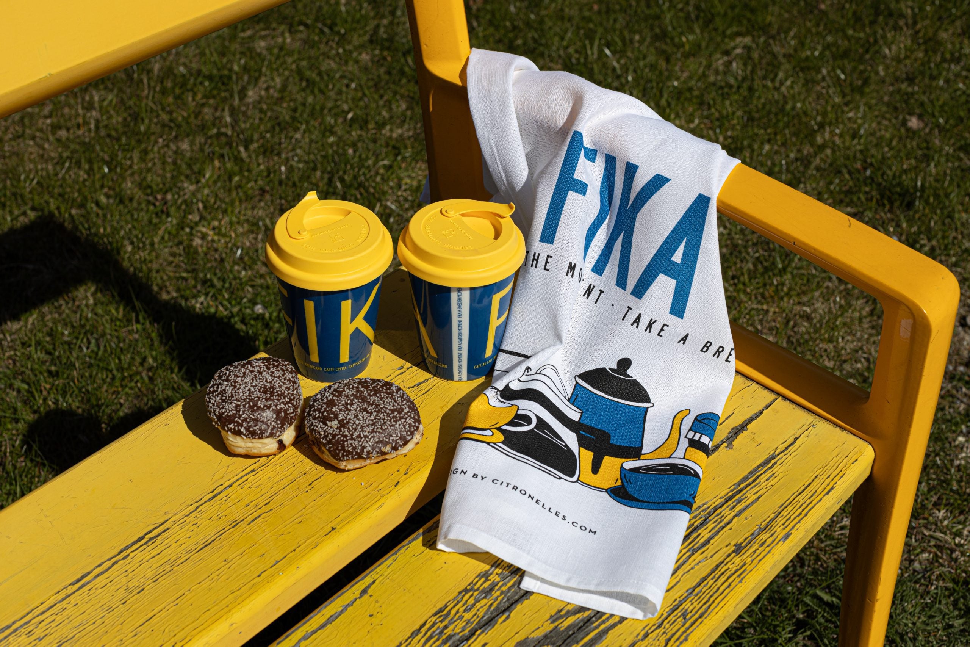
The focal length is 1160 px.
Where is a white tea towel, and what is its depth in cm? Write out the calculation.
Pixel: (594, 340)
Edge pixels: (590, 604), (598, 88)
Span in the image = √((598 − 590)² + (604 − 88)²) = 516 px
Real span ≈ 37.9 cm
Depth = focal length × real span ÷ span in the image = 1160 × 37.9 ÷ 516 = 85.2 cm
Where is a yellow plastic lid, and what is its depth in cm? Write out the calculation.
Pixel: (462, 243)
Edge pixels: (398, 245), (525, 240)
Span in the image = √((525 − 398)² + (245 − 240)²) = 127 px
Real span ≈ 9.0 cm
Depth = focal length × real span ÷ span in the image = 1160 × 9.0 ÷ 127 = 82.2 cm
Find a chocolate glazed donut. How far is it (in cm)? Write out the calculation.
Pixel: (362, 422)
Edge pixels: (305, 426), (420, 419)
Span in the image = √((420 − 305)² + (426 − 419)²) = 115 px
Real span ≈ 8.1 cm
Depth = focal length × real span ÷ span in the image = 1160 × 8.1 ÷ 115 = 81.7 cm
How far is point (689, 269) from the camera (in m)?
0.847
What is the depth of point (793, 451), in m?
0.852
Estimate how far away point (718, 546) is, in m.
0.794
